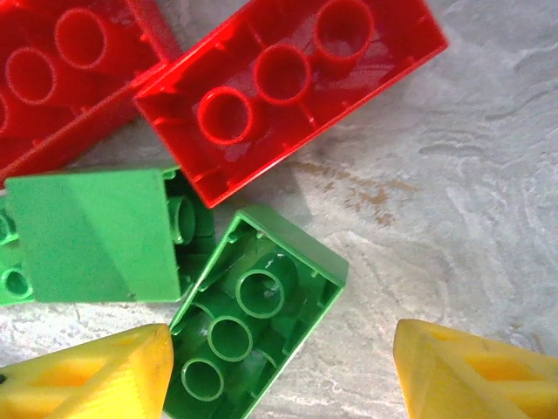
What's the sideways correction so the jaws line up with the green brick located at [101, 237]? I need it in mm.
left 42 mm
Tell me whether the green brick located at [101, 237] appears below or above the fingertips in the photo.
above
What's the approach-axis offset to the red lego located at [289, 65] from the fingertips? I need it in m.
~0.017 m
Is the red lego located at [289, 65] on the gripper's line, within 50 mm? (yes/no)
no
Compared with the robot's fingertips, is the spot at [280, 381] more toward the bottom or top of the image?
bottom
